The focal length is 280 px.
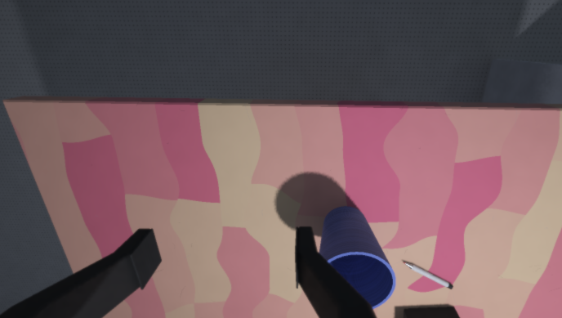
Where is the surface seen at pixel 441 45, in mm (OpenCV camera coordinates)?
(620, -436, 1030)

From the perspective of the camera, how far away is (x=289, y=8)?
1.050 m

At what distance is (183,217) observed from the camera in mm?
386

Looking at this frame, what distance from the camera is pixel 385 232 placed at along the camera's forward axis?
1.184ft

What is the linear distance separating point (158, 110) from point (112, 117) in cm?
5.7

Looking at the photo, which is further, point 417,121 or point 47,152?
point 47,152

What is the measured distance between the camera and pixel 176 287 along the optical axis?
438mm

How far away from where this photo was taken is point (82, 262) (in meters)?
0.437

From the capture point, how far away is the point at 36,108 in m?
0.347

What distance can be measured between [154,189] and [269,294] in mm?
226

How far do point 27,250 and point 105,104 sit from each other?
188.3 centimetres

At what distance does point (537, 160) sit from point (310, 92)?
917mm

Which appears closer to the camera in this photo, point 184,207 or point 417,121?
point 417,121

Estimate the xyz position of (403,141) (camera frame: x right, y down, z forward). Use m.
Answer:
(0.143, -0.020, 0.311)

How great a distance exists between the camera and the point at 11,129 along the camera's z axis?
1384 mm

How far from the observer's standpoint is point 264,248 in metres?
0.392
